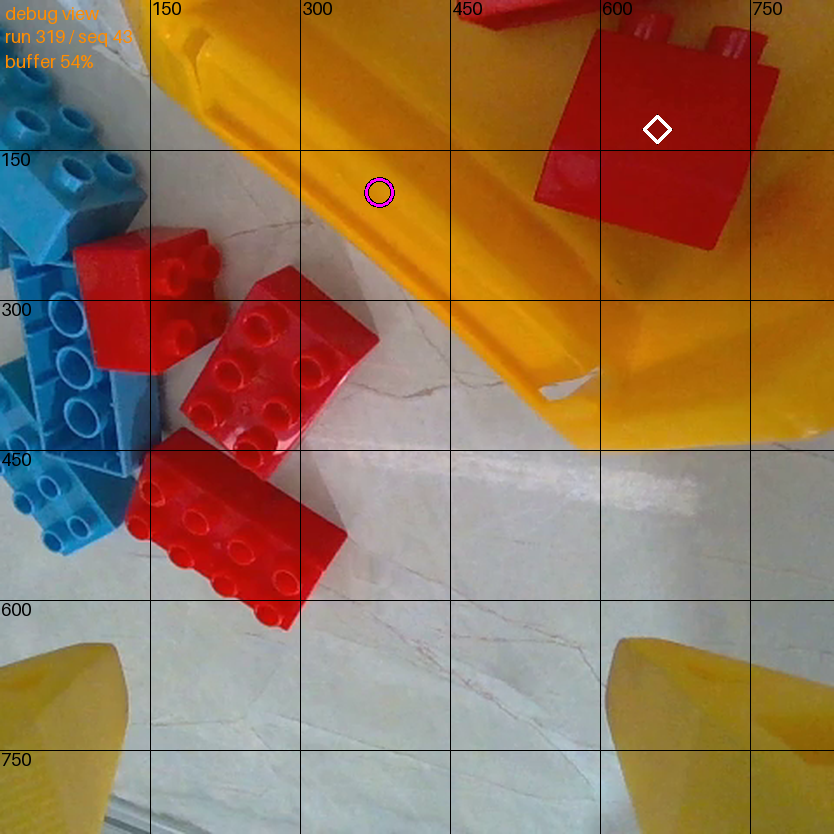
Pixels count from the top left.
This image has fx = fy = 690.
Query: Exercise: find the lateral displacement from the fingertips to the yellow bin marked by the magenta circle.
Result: 0.3cm right
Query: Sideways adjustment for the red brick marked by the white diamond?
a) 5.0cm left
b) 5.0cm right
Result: b
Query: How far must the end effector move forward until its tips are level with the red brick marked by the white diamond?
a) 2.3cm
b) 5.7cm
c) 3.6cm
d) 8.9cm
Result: b
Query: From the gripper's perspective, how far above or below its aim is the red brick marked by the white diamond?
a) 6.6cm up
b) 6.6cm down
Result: a
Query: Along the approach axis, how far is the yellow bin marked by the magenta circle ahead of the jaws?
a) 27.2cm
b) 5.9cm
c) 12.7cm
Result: b
